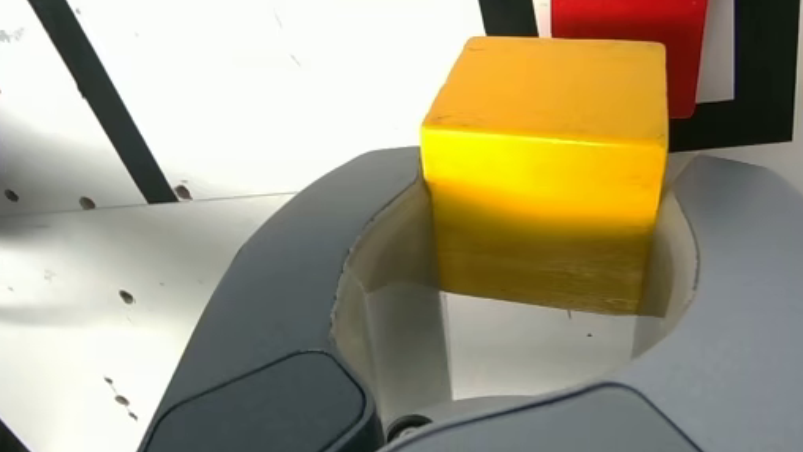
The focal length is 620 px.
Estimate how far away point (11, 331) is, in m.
0.420
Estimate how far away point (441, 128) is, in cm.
10.1
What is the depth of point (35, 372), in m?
0.446
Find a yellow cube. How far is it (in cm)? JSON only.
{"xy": [544, 135], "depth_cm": 9.6}
